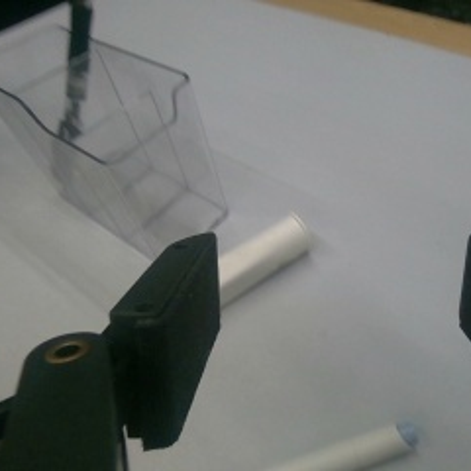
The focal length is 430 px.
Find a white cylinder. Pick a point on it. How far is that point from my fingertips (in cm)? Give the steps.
Where the fingertips would meet: at (330, 260), depth ≈ 11.2 cm
White cylinder: at (248, 263), depth ≈ 24.1 cm
Forward = object depth − fingertip depth = 24.1 − 11.2 = 12.9 cm
Right of the fingertips ≈ -3.6 cm
Down from the fingertips ≈ 1.0 cm
Total distance = √(forward² + right² + down²) = √(12.9² + (-3.6)² + 1.0²) = 13.4 cm
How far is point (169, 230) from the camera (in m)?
0.26
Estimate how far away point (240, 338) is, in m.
0.23
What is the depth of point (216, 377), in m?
0.22
